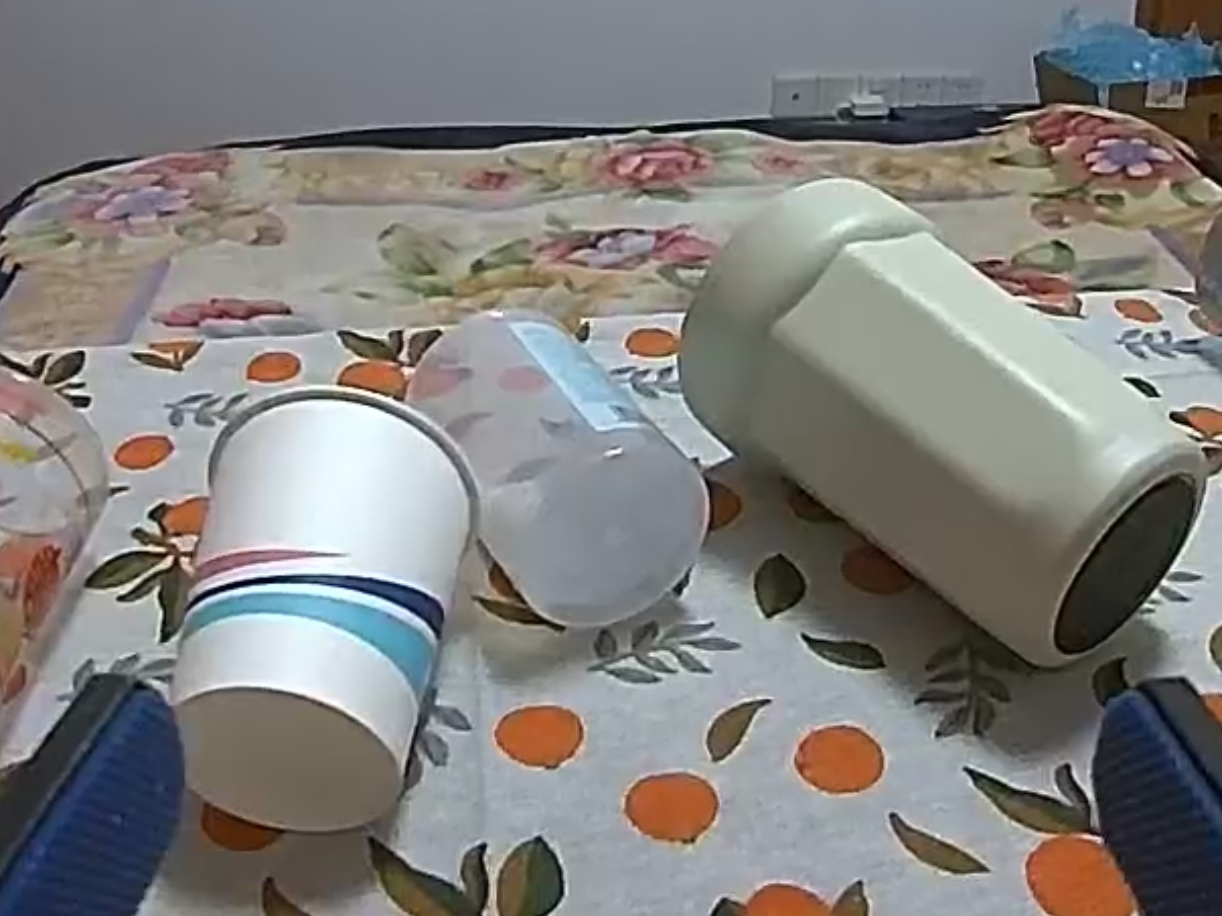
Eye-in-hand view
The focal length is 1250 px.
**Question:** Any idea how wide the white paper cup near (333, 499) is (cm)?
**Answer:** Best guess: 5.4cm.

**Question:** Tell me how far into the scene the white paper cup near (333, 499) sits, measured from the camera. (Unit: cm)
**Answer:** It's about 26.6cm away.

